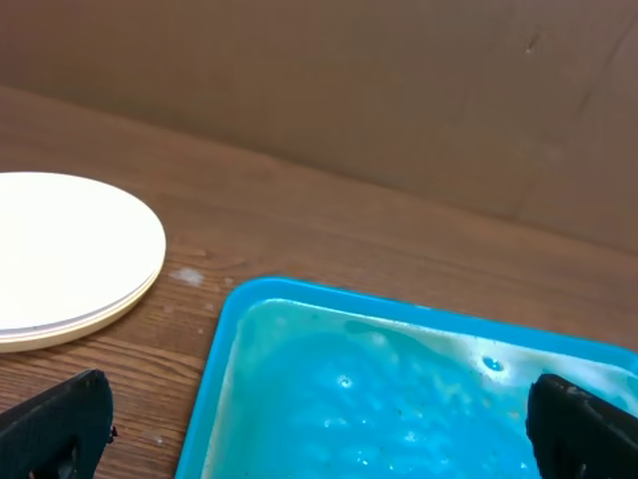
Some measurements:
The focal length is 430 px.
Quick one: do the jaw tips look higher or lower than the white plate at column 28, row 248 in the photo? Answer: The jaw tips are lower in the photo.
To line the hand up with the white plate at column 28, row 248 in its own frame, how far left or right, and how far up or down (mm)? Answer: It's 223mm to the left and 77mm down in the gripper's frame.
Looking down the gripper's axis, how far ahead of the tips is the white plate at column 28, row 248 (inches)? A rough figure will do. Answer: The white plate at column 28, row 248: 9in.
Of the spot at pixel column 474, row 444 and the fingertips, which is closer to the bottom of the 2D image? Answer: The spot at pixel column 474, row 444 is closer to the bottom edge than the fingertips.
